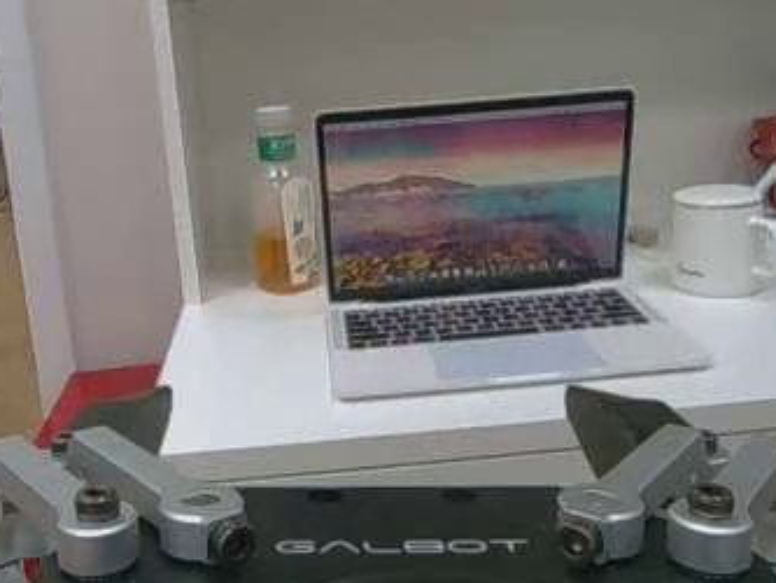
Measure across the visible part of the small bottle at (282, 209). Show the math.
Real size ~ 20.5 cm
Opposite edges: (276, 105), (288, 291)
Size in pixels = sqrt((288 - 276)**2 + (291 - 105)**2) = 186 px
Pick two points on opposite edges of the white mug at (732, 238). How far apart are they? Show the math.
Real size ~ 10.9 cm
Opposite edges: (732, 185), (732, 297)
Size in pixels = 297 - 185 = 112 px
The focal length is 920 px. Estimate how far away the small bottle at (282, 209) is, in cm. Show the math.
Distance from the camera = focal length * real size / size in pixels = 920 * 20.5 / 186 = 101.4 cm
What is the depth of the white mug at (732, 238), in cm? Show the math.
Distance from the camera = focal length * real size / size in pixels = 920 * 10.9 / 112 = 89.5 cm
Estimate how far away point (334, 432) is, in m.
0.69
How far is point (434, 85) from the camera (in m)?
1.09
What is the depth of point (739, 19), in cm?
119.0
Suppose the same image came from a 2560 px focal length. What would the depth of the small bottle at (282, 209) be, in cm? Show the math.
Distance from the camera = focal length * real size / size in pixels = 2560 * 20.5 / 186 = 282.2 cm
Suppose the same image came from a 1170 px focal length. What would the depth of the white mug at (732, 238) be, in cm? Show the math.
Distance from the camera = focal length * real size / size in pixels = 1170 * 10.9 / 112 = 113.9 cm
